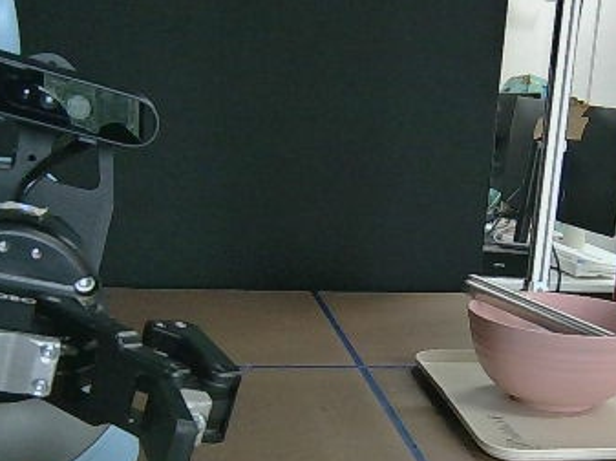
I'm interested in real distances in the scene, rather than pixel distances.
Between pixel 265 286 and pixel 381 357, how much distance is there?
38.5cm

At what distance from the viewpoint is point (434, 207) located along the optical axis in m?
1.404

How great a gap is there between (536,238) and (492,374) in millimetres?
571

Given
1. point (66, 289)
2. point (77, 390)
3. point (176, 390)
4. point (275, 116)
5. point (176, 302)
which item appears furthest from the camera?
point (275, 116)

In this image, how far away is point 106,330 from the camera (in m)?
0.301

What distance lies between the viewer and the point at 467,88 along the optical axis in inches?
54.54

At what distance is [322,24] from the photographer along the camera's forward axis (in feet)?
4.357

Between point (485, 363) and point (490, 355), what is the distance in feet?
0.060

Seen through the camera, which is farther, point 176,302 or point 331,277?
point 331,277

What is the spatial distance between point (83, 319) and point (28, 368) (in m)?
0.026

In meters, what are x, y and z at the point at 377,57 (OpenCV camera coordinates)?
(0.110, -0.270, 1.351)

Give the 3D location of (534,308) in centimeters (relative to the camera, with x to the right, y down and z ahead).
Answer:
(24.1, 8.2, 88.2)

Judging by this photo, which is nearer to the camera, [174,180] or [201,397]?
[201,397]

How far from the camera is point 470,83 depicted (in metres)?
1.385

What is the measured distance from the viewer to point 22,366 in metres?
0.291

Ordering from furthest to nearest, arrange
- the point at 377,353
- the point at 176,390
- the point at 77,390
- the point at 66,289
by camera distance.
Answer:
the point at 377,353
the point at 66,289
the point at 77,390
the point at 176,390

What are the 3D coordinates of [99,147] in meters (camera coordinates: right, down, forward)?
(-0.091, -0.036, 0.386)

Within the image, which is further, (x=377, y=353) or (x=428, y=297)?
(x=428, y=297)

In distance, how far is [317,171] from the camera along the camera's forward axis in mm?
1360

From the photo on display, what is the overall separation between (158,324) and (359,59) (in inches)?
42.86

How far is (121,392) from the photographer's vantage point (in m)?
0.287

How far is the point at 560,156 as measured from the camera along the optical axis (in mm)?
1353

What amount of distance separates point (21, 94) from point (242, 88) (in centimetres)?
98.5
